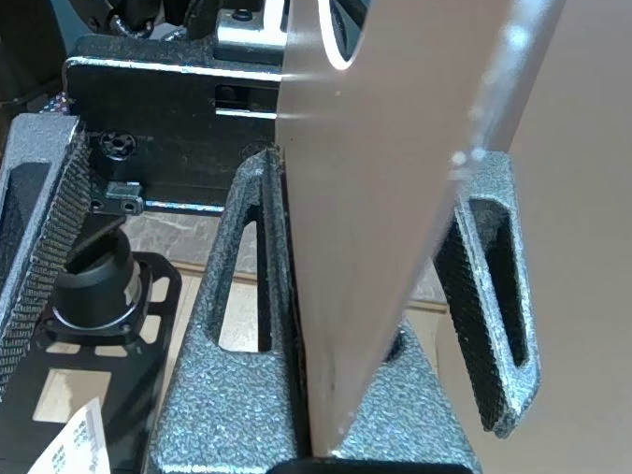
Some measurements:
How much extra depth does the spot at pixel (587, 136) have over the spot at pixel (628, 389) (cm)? 13cm
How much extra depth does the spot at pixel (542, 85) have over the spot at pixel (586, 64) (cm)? 14cm
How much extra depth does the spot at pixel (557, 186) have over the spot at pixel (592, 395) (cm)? 14cm
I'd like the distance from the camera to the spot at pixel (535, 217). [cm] 82cm
